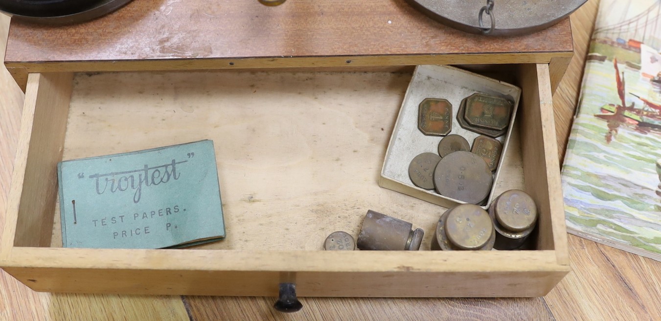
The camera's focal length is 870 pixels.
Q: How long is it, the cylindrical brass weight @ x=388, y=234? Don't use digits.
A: three centimetres
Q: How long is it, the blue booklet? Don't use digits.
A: eight centimetres
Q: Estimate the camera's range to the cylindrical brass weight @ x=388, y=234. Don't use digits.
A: forty centimetres
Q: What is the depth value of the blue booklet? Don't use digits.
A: forty-two centimetres
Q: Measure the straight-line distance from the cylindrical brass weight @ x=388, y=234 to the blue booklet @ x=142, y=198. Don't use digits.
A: twelve centimetres
